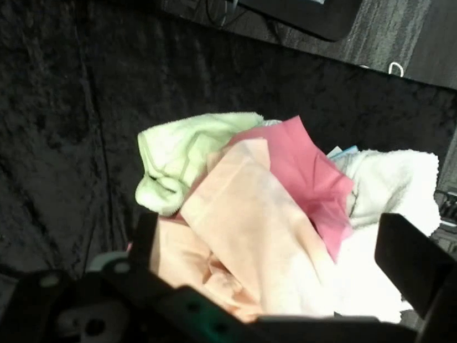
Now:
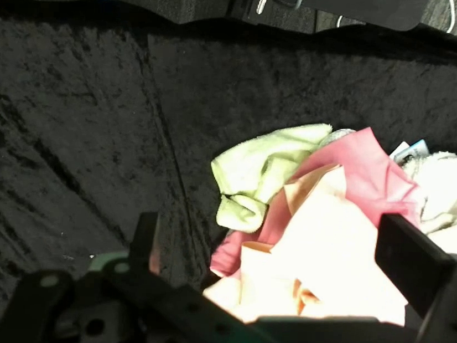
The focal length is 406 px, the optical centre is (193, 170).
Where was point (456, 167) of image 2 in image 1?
[385, 163]
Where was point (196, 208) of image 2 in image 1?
[119, 192]
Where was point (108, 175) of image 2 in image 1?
[29, 140]
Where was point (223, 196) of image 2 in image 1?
[147, 176]
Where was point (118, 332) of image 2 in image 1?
on the gripper
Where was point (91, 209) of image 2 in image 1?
[5, 177]
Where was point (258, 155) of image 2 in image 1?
[185, 131]
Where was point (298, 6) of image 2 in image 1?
[236, 1]
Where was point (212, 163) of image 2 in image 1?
[139, 139]
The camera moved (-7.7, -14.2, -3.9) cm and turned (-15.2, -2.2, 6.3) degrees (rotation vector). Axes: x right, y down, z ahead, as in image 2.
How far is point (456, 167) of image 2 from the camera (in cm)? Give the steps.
Match in image 1: (385, 163)
Lens distortion: small
With the camera's turn undone = (385, 163) rotated by (15.2, 2.2, -6.3) degrees = (406, 27)
Parallax in y = 27 - 167 = -140 px
Pixels from centre = 27 - 170 = -143 px
Depth = (focal length * move down - pixels from centre * move ahead) / parallax = (406 * (-14.2) - (-143) * (-3.9)) / (-140) = (-5765.2 - 557.7) / (-140) = -6322.9 / (-140) = 45.2 cm
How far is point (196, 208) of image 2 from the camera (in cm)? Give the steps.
Match in image 1: (119, 192)
Lens distortion: small
With the camera's turn undone = (119, 192) rotated by (15.2, 2.2, -6.3) degrees = (131, 91)
Parallax in y = 91 - 208 = -117 px
Pixels from centre = 91 - 170 = -79 px
Depth = (focal length * move down - pixels from centre * move ahead) / parallax = (406 * (-14.2) - (-79) * (-3.9)) / (-117) = (-5765.2 - 308.1) / (-117) = -6073.3 / (-117) = 51.9 cm
